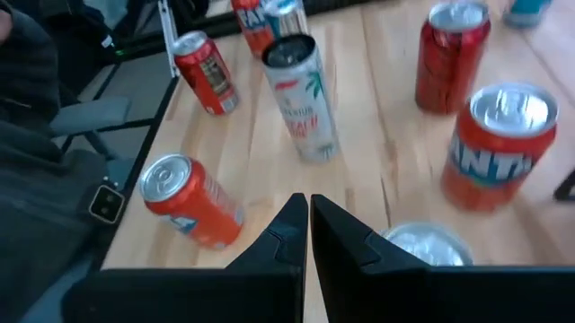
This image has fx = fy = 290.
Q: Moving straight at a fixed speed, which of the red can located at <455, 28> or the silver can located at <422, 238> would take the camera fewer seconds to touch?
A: The silver can
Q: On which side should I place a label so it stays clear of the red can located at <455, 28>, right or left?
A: Left
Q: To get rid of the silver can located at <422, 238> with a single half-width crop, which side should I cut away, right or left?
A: Right
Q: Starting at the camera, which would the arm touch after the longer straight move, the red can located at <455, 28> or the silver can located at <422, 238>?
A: The red can
